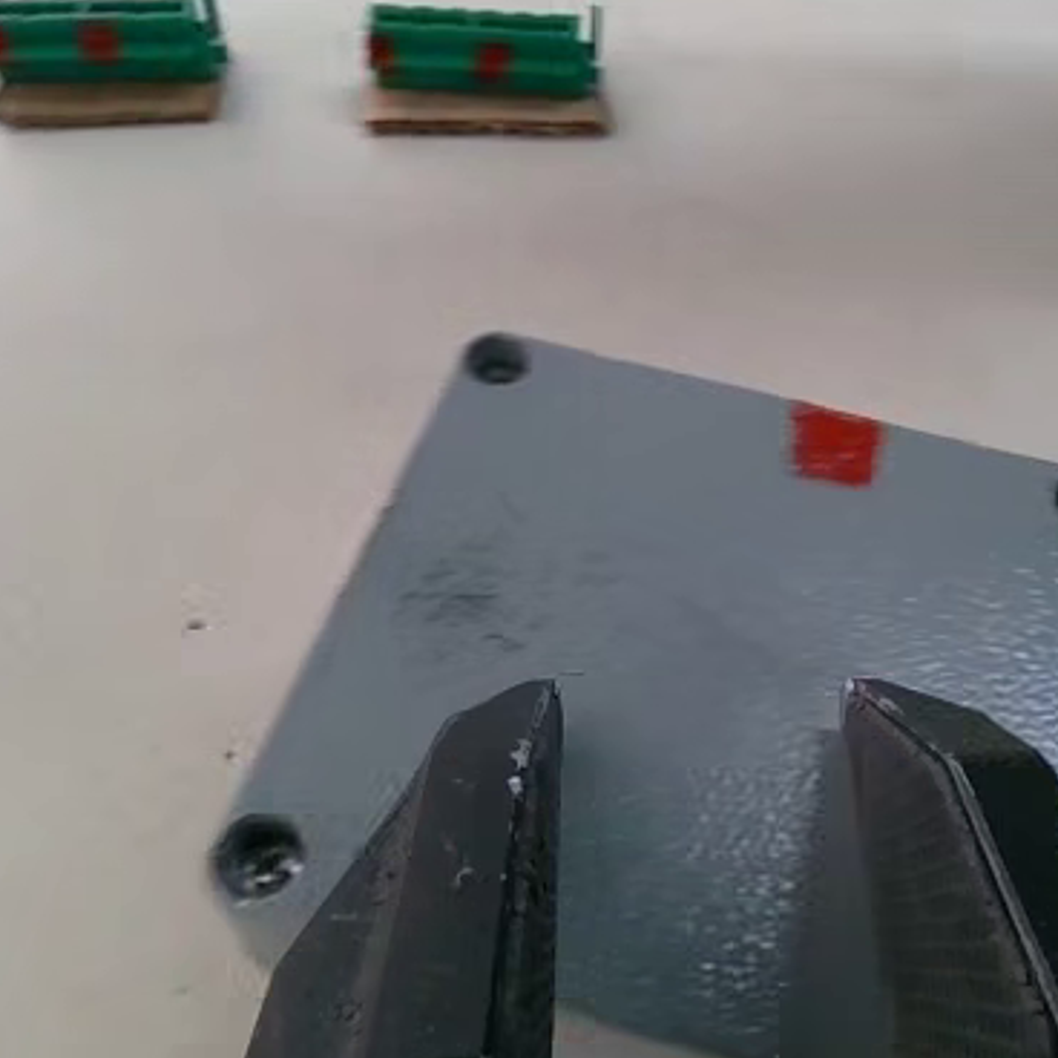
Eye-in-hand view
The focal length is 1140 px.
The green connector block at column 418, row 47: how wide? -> Just about 1.6 cm.
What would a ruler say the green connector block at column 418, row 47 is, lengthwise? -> Maybe 4.5 cm.
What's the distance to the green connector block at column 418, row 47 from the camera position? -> The depth is 22.0 cm.
